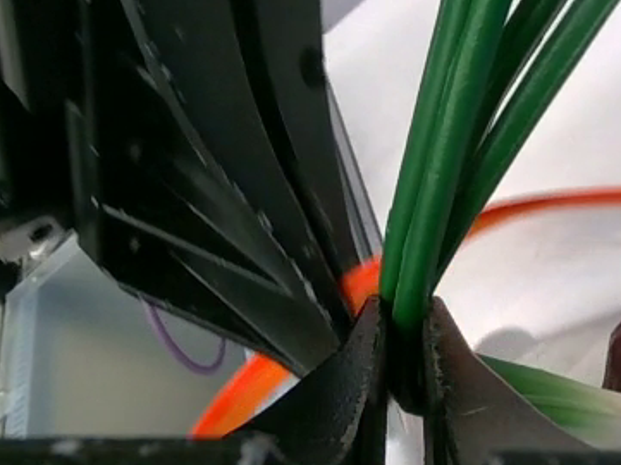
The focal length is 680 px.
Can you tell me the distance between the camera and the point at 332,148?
0.552 ft

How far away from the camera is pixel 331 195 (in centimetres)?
16.6

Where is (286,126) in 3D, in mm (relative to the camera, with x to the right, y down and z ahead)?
(-5, -24, 161)

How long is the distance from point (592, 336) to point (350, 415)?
0.325 meters

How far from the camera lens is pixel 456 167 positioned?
0.121 metres

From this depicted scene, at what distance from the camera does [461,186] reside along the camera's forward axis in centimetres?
13.0

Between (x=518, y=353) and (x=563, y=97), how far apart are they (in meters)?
0.195

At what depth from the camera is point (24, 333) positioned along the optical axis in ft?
2.947

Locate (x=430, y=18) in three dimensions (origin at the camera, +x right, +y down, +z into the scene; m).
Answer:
(0.112, -0.197, 0.620)

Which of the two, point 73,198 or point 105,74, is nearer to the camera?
point 105,74

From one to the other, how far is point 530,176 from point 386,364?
359 millimetres

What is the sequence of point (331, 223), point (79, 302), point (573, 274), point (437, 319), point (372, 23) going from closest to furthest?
point (437, 319), point (331, 223), point (573, 274), point (372, 23), point (79, 302)

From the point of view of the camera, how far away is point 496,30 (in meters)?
0.108

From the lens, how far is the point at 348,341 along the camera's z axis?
0.446ft

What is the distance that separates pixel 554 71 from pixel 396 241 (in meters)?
0.044

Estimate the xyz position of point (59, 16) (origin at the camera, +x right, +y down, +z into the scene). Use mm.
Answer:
(-50, -43, 145)

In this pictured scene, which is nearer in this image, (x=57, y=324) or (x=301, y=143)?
(x=301, y=143)

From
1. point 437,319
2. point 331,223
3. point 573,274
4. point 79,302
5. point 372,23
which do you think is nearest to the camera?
point 437,319

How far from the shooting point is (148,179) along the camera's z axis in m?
0.176

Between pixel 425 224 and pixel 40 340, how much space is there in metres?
0.855

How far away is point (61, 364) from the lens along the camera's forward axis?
826 millimetres

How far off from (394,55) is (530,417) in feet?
1.898

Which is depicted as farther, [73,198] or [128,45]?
[73,198]
